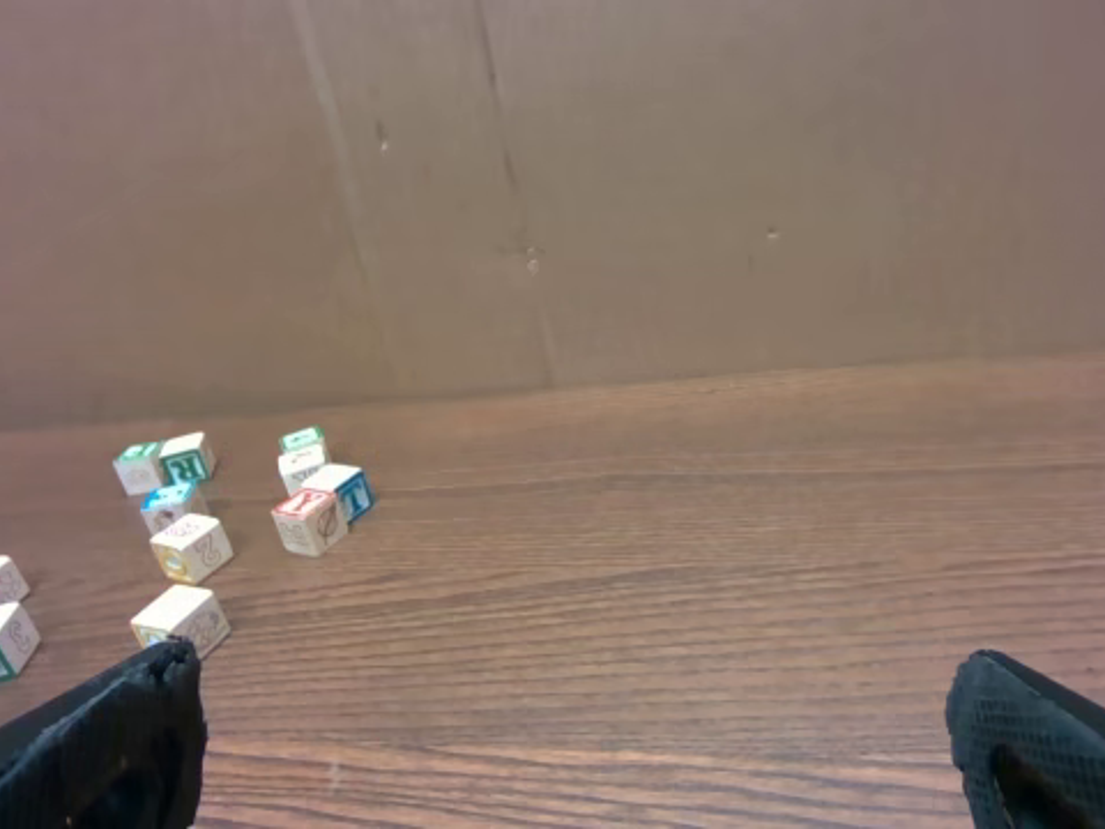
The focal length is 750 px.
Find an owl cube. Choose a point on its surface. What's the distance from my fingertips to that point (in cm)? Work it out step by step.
Where the fingertips would meet: pixel (592, 686), depth ~ 9.5 cm
Owl cube: pixel (189, 544), depth ~ 45.4 cm
Forward = object depth - fingertip depth = 45.4 - 9.5 = 35.9 cm
Right of the fingertips ~ -24.7 cm
Down from the fingertips ~ 4.6 cm
Distance = sqrt(forward**2 + right**2 + down**2) = sqrt(35.9**2 + (-24.7)**2 + 4.6**2) = 43.8 cm
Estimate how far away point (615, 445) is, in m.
0.54
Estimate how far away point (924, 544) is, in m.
0.39
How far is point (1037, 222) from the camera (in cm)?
53.5
